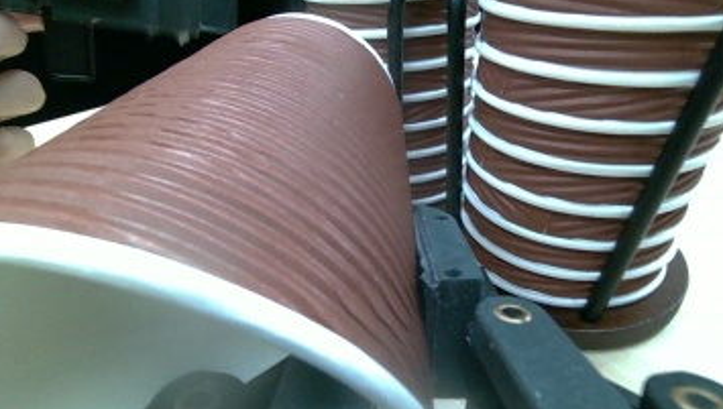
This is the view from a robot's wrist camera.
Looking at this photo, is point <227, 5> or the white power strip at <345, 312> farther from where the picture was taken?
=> I can't spot any white power strip.
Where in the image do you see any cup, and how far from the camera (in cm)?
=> <241, 176>, 6.3 centimetres
